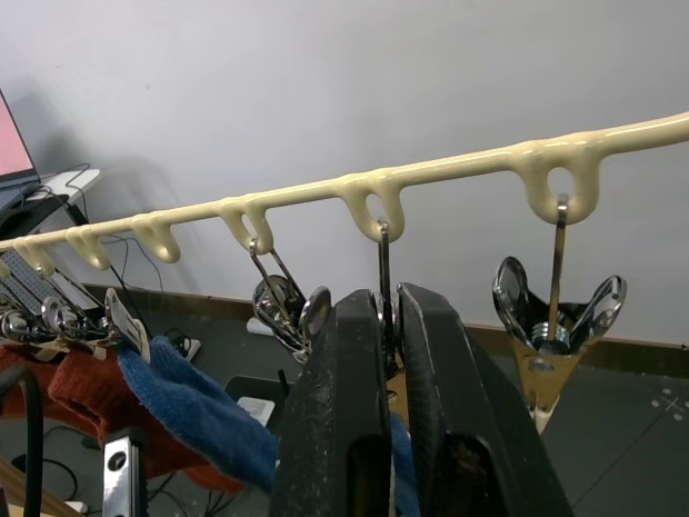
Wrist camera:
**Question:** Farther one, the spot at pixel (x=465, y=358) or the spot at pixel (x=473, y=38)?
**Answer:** the spot at pixel (x=473, y=38)

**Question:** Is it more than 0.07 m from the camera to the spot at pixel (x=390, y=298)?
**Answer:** yes

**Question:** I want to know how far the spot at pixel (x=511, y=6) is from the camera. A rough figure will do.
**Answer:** around 0.63 m

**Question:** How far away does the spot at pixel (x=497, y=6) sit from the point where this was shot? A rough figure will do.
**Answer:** around 0.63 m

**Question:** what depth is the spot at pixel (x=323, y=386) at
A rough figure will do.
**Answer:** around 0.07 m

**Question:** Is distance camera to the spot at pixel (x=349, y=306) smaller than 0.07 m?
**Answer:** no

